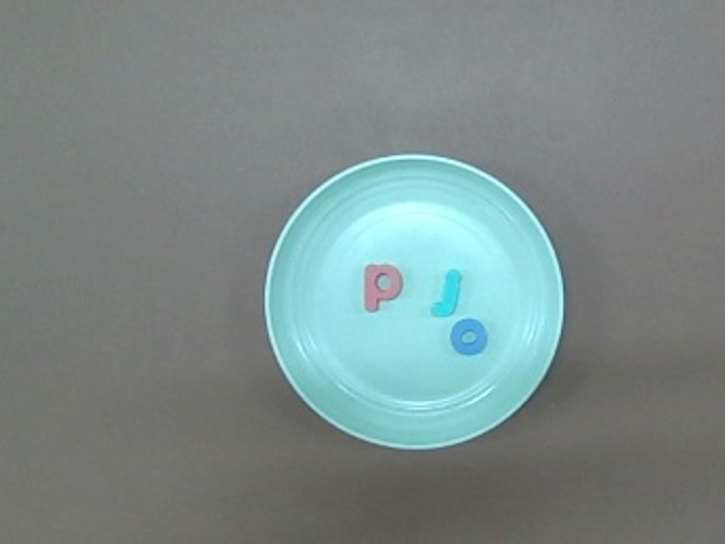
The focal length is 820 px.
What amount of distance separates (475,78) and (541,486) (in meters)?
0.29

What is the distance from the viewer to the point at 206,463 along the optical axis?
1.944 ft

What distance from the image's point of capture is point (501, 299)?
0.55 metres

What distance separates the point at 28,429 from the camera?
0.60 metres

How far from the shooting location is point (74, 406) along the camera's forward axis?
1.968ft

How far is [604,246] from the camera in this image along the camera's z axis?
1.795 ft

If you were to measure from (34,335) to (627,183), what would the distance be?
1.384 ft

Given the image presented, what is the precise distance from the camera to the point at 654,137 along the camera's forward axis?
1.762 ft

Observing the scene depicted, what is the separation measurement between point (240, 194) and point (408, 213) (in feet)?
0.38

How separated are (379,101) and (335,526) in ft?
0.98

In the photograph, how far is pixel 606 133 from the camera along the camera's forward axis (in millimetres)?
541

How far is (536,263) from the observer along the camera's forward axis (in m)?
0.54

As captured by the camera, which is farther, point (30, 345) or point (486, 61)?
point (30, 345)

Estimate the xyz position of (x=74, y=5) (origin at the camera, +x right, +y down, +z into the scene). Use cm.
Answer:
(-18.6, -17.5, 57.5)

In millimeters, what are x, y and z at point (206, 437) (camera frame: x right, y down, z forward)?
(-107, 118, 591)

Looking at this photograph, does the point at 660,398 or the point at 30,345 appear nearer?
the point at 660,398
